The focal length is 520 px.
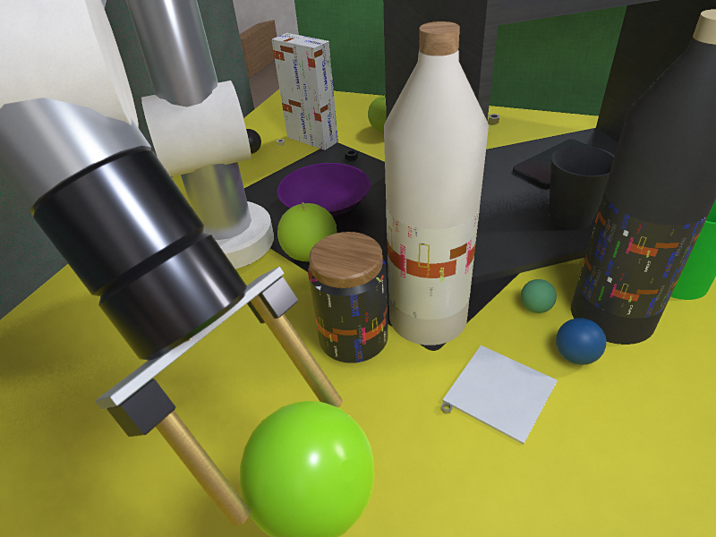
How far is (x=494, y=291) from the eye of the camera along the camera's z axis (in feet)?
2.018

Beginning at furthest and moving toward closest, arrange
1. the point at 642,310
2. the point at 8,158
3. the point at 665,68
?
the point at 665,68 → the point at 642,310 → the point at 8,158

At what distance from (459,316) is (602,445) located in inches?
6.91

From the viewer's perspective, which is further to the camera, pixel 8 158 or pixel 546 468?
pixel 546 468

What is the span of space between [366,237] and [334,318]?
0.278 feet

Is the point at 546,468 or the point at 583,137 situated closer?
the point at 546,468

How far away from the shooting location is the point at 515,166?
79.0cm

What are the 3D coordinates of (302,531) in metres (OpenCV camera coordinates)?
(-0.030, 0.143, 0.281)

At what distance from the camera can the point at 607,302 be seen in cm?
52.0

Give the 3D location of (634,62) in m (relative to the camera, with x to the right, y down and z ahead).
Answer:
(0.411, -0.307, 0.771)

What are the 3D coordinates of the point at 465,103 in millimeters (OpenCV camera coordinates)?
(84, -129, 405)

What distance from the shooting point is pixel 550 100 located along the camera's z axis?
1.081 meters

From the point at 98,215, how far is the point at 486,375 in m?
0.395

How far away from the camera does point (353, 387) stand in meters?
0.525

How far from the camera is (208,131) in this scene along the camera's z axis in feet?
1.859

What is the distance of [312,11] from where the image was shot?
114.6 cm

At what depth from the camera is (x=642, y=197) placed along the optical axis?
441 mm

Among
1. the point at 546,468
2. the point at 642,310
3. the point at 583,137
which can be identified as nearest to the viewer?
the point at 546,468

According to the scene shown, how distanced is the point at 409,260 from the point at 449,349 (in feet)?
0.406

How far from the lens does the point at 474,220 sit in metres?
0.474

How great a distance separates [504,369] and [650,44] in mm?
540

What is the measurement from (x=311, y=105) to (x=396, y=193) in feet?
1.551
